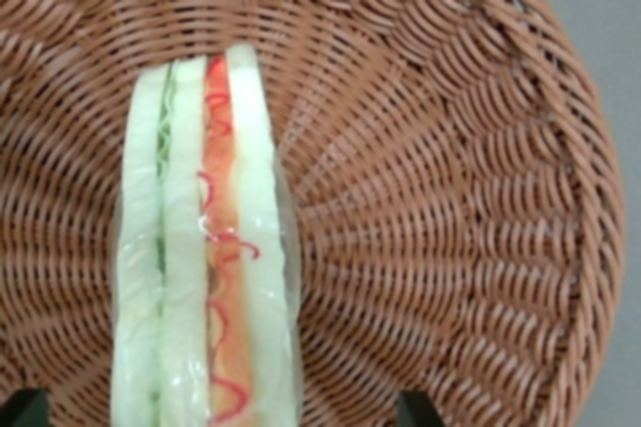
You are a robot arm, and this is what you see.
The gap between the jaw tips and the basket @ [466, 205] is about 14.2 cm.
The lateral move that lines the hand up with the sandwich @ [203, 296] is 0.6 cm left.
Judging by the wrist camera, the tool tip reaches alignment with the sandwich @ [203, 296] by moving up.
